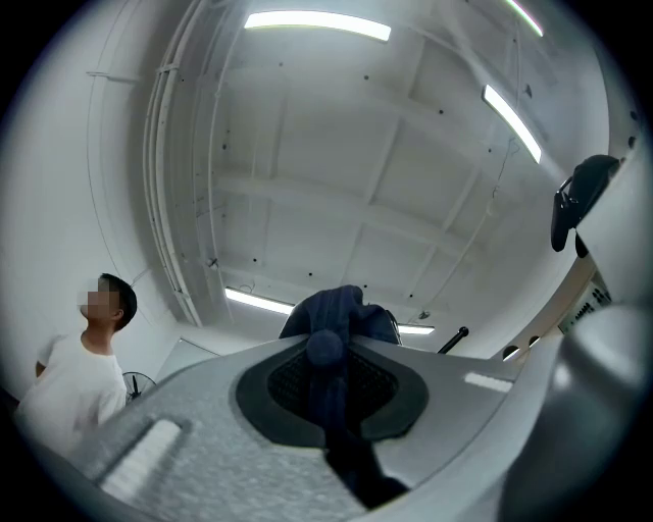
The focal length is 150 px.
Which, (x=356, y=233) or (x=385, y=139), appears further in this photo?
(x=356, y=233)

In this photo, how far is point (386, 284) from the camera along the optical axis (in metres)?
2.990

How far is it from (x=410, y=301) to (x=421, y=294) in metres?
0.305

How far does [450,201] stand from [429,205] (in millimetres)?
418

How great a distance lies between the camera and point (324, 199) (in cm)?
218.3

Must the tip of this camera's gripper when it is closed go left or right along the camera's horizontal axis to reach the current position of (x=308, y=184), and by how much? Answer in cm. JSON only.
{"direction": "left", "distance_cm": 26.3}

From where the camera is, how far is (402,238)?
2.479 m

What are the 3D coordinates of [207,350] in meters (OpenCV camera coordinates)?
(-2.129, 1.650, 2.129)

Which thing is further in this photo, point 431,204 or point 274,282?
point 274,282

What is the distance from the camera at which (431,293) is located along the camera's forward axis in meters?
3.064

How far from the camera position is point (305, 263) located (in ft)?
9.130

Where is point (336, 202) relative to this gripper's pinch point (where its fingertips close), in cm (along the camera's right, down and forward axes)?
(14.3, -89.1, 208.7)

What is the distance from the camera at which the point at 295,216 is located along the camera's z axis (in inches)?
93.18

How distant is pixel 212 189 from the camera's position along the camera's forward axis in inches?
81.92

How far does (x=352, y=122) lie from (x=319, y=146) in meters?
0.542

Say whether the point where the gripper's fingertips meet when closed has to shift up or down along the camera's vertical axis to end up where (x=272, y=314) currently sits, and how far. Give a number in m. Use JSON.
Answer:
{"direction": "down", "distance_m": 1.189}

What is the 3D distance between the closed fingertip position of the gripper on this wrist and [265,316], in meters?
3.542

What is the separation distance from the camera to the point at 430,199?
2103mm

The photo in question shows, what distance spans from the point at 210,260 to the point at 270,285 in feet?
4.596

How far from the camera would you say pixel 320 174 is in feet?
6.711

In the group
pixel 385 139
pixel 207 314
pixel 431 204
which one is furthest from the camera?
pixel 207 314

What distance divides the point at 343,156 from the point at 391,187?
0.828 m

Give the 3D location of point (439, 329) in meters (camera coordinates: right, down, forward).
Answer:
(3.099, 1.949, 3.445)

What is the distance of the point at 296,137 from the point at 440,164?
6.996 feet

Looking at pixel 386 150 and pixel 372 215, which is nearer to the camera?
pixel 386 150

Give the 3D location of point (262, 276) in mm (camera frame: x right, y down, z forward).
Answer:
(-1182, 336, 2753)

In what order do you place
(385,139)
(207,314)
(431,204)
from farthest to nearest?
(207,314)
(431,204)
(385,139)
